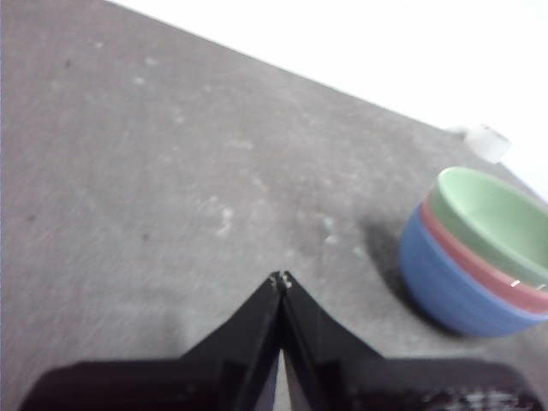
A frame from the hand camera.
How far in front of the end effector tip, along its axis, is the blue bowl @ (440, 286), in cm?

The blue bowl @ (440, 286) is 17 cm ahead.

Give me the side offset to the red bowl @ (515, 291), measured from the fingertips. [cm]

18 cm to the right or so.

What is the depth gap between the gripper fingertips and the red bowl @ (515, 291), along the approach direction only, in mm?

It's 141 mm.

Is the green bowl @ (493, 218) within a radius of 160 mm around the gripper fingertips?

no

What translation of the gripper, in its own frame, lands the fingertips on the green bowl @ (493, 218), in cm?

It's 22 cm to the right, 8 cm down and 27 cm forward in the gripper's frame.

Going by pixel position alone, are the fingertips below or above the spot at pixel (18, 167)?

The fingertips appear below the spot at pixel (18, 167) in the picture.

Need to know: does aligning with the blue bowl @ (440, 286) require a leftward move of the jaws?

no

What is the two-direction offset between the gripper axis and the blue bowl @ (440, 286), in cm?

Aligning the claw with the blue bowl @ (440, 286) in the gripper's own frame takes 14 cm to the right and 11 cm down.

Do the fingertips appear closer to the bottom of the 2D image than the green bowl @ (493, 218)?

Yes.

